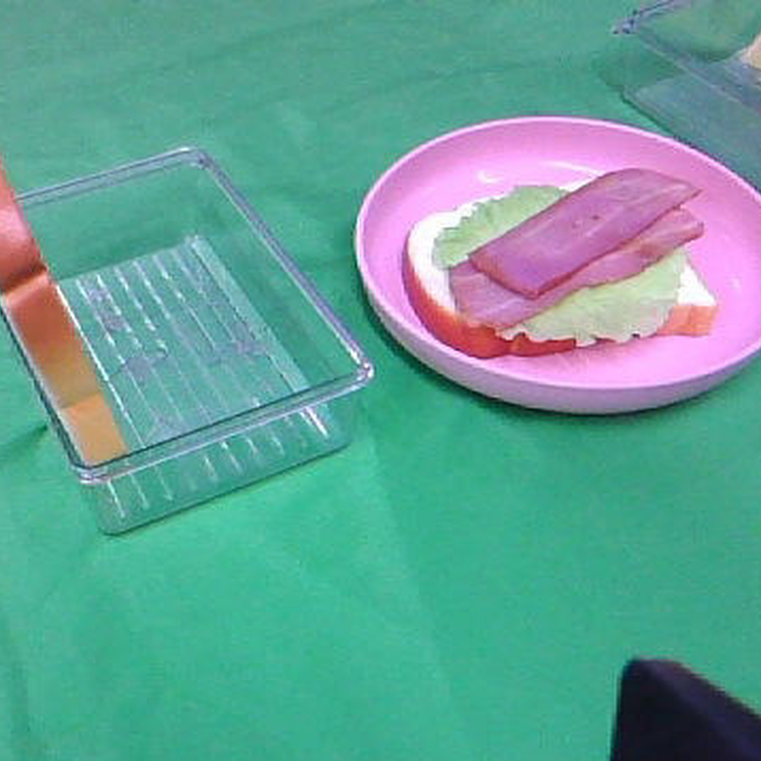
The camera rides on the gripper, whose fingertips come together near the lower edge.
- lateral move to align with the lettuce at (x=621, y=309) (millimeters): right by 174
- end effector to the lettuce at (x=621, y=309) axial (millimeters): 382
